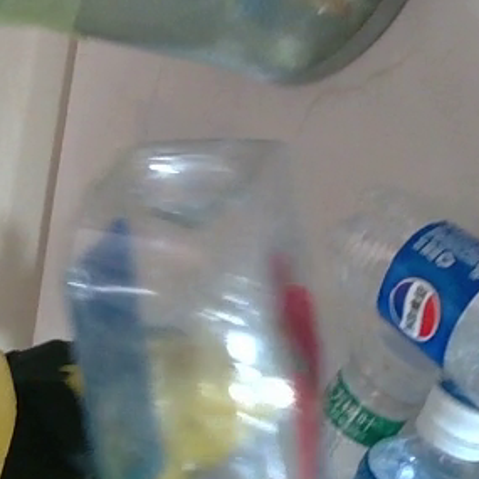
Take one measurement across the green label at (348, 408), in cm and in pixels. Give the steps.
Real size ≈ 3.4 cm
Opposite edges: (326, 392), (386, 436)
Size in pixels = √((386 − 326)² + (436 − 392)²) = 74 px
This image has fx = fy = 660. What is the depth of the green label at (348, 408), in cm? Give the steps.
Distance = focal length × real size / size in pixels = 660 × 3.4 / 74 = 30.3 cm
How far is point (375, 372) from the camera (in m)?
0.308
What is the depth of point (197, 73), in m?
0.552
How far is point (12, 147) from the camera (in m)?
0.764
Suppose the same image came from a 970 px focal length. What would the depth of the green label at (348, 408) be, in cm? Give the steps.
Distance = focal length × real size / size in pixels = 970 × 3.4 / 74 = 44.6 cm
